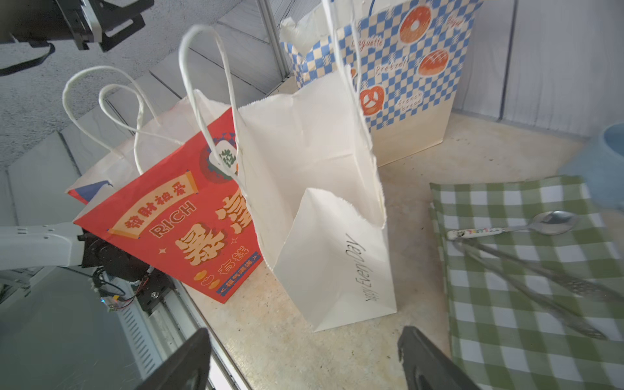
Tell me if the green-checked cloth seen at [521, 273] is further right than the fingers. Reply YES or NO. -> YES
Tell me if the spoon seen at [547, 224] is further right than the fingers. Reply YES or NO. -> YES
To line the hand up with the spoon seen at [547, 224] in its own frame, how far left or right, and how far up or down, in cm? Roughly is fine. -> right: 36 cm, down: 8 cm
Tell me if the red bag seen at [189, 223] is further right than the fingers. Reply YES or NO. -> NO
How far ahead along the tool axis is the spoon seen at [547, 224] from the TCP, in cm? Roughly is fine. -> 22 cm
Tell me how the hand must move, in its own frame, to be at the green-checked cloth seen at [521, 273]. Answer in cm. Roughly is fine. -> right: 31 cm, down: 13 cm, forward: 18 cm
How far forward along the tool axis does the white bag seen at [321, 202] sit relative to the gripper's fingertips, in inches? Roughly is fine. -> 4 in
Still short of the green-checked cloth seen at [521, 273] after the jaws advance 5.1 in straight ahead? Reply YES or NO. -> YES
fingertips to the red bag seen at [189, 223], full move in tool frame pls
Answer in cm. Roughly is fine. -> left: 16 cm, down: 6 cm, forward: 19 cm
